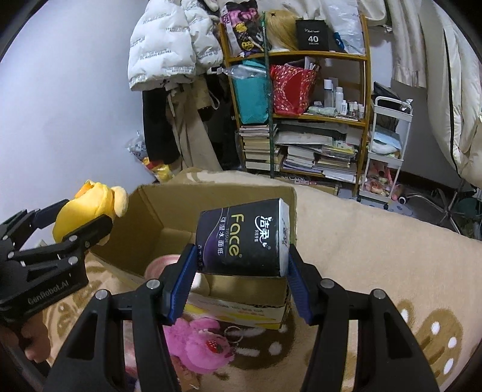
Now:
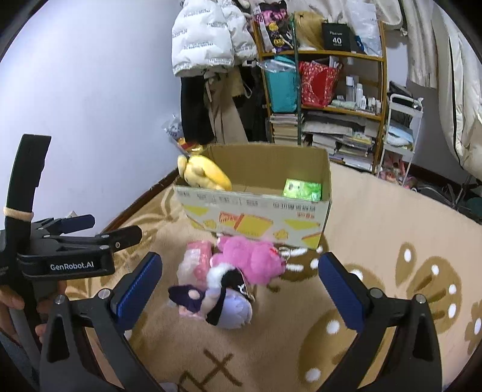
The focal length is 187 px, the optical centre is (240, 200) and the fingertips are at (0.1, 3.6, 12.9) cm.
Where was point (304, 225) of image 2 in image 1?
[252, 317]
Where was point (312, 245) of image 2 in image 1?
[270, 327]
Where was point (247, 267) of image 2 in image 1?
[184, 356]
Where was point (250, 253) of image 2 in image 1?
[184, 343]
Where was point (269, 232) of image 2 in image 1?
[208, 314]
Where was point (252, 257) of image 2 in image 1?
[187, 348]
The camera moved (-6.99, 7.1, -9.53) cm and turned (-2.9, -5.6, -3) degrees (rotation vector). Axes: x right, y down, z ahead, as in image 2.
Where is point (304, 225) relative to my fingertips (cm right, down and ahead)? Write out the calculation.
Match in image 1: (252, 317)
Lens distortion: too large to triangulate
Estimated depth: about 25.4 cm
Right of the camera: about 9.1 cm
Down from the camera: about 3.6 cm
Offset = (right, down, depth) - fingertips = (9.1, 3.6, 25.4) - (0.1, 3.6, 12.9) = (9.0, 0.0, 12.5) cm
Between the fingers? no
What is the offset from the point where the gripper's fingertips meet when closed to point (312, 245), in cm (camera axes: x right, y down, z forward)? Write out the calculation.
Match in image 1: (270, 327)
Lens distortion: too large to triangulate
Estimated depth: about 28.1 cm
Right of the camera: about 11.7 cm
Down from the camera: about 7.3 cm
Offset = (right, down, depth) - fingertips = (11.7, 7.3, 28.1) - (0.1, 3.6, 12.9) = (11.6, 3.7, 15.2) cm
Between the fingers? no
